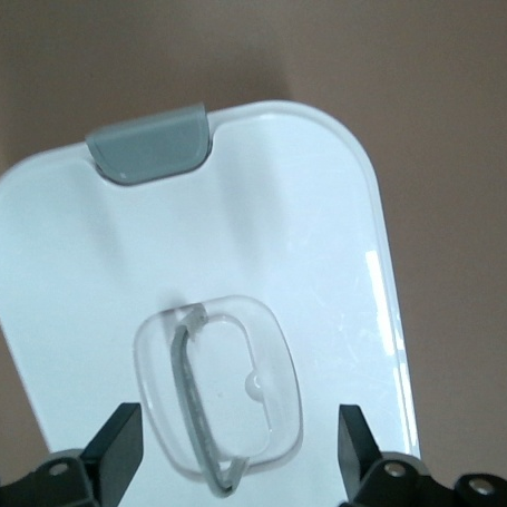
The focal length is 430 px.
In which direction and by how much should the end effector translate sideways to align with the grey clip at column 153, row 147, in inches? No need to be exact. Return JSON. Positive means right.

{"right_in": -2}

fingertips to the grey clip at column 153, row 147, forward component along the gripper's pointing direction only, in inches? No need to be exact. Return JSON.

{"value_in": 3}

Given the wrist camera frame, should the end effector be moved up or down to point directly at the lid at column 220, row 292? Return JSON.

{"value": "up"}

Say whether I should move up or down, in my camera's view, to point at the grey clip at column 153, row 147. Return JSON.

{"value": "up"}

